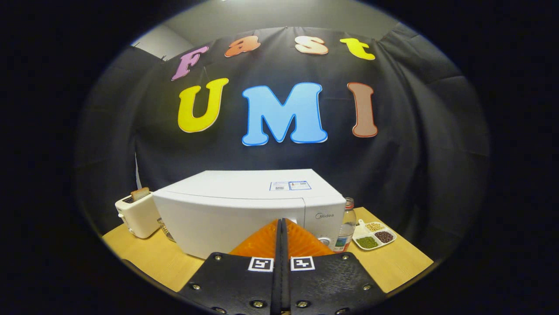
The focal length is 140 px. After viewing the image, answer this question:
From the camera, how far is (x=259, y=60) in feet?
1.753

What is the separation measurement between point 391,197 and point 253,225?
2.217 ft

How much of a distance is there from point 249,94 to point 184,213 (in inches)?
22.47

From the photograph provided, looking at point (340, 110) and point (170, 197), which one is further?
point (340, 110)

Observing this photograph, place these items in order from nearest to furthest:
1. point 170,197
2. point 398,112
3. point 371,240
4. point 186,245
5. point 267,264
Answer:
point 267,264
point 170,197
point 186,245
point 371,240
point 398,112

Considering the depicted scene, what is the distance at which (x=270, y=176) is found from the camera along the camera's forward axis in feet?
1.181

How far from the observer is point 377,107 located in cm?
51.6

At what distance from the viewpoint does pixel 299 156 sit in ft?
1.836

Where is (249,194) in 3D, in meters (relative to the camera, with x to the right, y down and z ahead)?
(-0.058, 0.059, 0.231)

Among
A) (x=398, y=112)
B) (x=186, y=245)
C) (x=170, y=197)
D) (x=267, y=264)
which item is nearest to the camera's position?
(x=267, y=264)

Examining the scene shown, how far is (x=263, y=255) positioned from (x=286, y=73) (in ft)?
2.319

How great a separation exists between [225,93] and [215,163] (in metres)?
0.376

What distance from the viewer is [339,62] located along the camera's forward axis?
0.508 meters

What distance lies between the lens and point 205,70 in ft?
1.830

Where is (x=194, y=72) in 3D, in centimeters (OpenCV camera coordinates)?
(-53.6, -62.5, 56.1)

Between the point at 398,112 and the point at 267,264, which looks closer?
the point at 267,264

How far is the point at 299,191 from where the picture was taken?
24.5cm

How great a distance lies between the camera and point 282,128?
55.1cm

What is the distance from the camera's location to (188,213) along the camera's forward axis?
188mm

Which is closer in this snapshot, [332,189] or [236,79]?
[332,189]

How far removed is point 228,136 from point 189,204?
449 millimetres

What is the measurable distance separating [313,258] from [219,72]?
0.864m

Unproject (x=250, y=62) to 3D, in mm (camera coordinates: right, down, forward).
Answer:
(-168, -586, 540)
